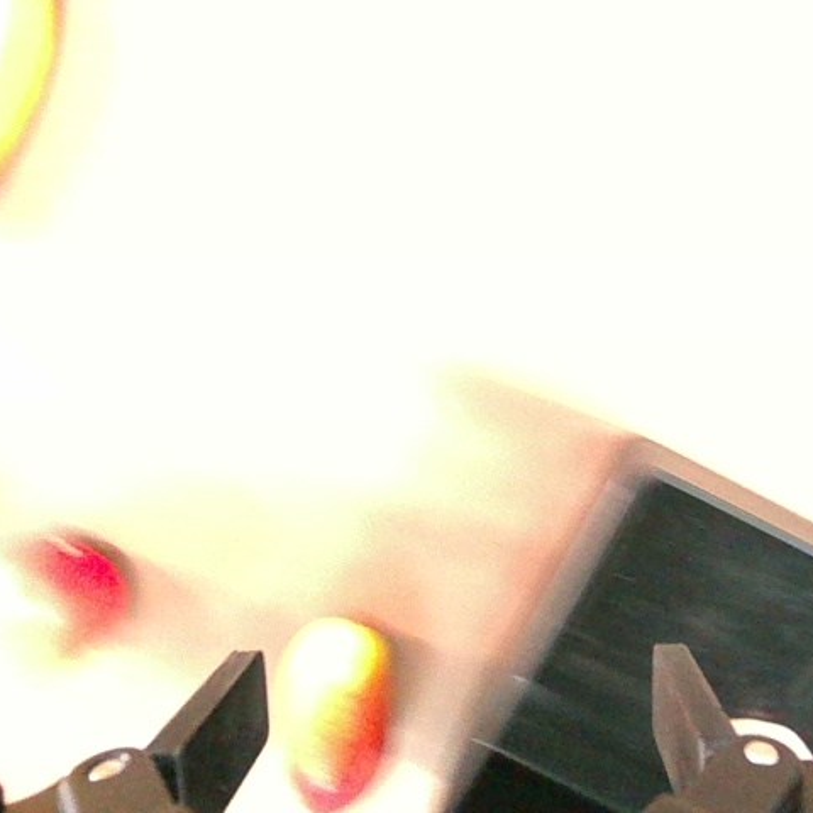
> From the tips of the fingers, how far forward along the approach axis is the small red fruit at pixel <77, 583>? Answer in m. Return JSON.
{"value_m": 0.226}
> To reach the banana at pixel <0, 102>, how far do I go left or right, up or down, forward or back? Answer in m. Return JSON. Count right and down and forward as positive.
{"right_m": -0.257, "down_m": -0.211, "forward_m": 0.200}
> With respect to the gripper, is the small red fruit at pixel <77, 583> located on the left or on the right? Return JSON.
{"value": "left"}
